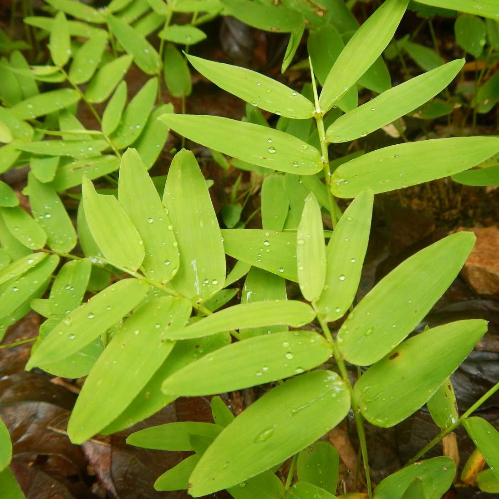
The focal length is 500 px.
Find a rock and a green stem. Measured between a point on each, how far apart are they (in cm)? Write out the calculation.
Rock: pixel (494, 261), depth: about 25.8 cm
Green stem: pixel (469, 411), depth: about 15.5 cm
Difference in the image plane: about 6.7 cm
Depth difference = 25.8 - 15.5 = 10.3 cm
Total distance = sqrt(difference in the image plane^2 + depth difference^2) = sqrt(6.7^2 + 10.3^2) = 12.3 cm
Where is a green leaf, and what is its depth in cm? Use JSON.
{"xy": [411, 164], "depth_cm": 15.4}
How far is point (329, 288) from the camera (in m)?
0.14
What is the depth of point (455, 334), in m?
0.13
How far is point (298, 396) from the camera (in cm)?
12.9
